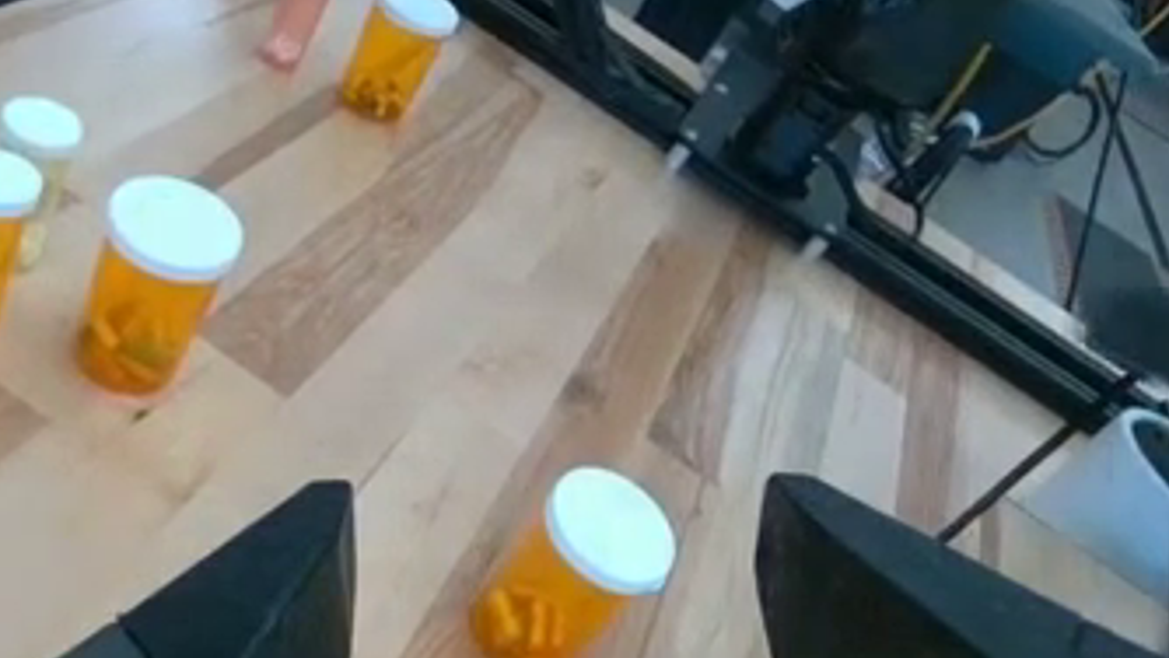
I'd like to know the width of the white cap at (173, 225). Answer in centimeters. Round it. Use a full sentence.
The white cap at (173, 225) is approximately 4cm in width.
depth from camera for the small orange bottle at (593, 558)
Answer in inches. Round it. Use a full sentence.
The camera is separated from the small orange bottle at (593, 558) by 14in.
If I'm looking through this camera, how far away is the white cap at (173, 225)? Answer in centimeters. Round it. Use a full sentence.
The camera is separated from the white cap at (173, 225) by 37cm.
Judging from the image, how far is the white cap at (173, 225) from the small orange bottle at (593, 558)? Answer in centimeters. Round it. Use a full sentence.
Taking depth into account, the white cap at (173, 225) and the small orange bottle at (593, 558) are 17cm apart.
